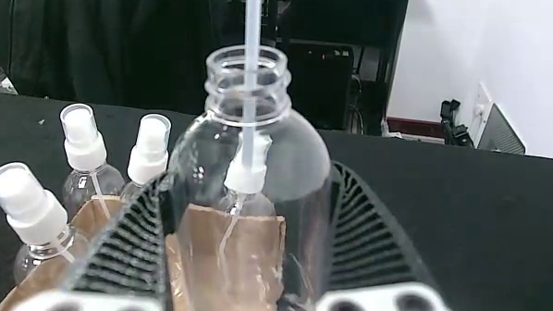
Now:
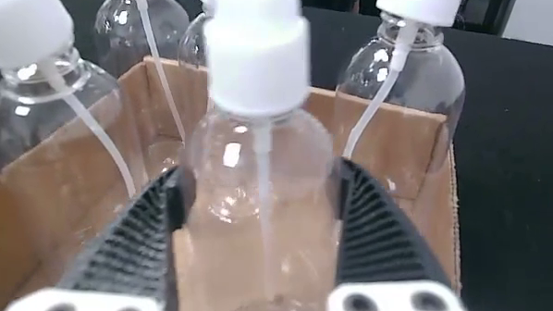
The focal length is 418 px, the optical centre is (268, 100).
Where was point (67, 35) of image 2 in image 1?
[65, 222]
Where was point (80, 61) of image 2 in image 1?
[69, 231]
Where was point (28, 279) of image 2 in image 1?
out of view
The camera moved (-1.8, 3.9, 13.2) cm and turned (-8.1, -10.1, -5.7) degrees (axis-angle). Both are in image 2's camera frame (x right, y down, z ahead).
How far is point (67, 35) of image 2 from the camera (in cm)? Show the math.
Same point in image 1: (65, 222)
Lens distortion: small
With the camera's turn undone = (65, 222) rotated by (8.1, 10.1, 5.7) degrees = (147, 139)
Parallax in y = 139 - 35 = 104 px
Pixels from centre = 139 - 100 = 39 px
Depth = (focal length * move down - pixels from centre * move ahead) / parallax = (418 * 3.9 - 39 * 13.2) / 104 = (1630.2 - 514.8) / 104 = 1115.4 / 104 = 10.7 cm
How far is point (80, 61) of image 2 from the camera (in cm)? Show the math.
Same point in image 1: (69, 231)
Lens distortion: small
With the camera's turn undone = (69, 231) rotated by (8.1, 10.1, 5.7) degrees = (150, 147)
Parallax in y = 147 - 61 = 86 px
Pixels from centre = 147 - 100 = 47 px
Depth = (focal length * move down - pixels from centre * move ahead) / parallax = (418 * 3.9 - 47 * 13.2) / 86 = (1630.2 - 620.4) / 86 = 1009.8 / 86 = 11.7 cm
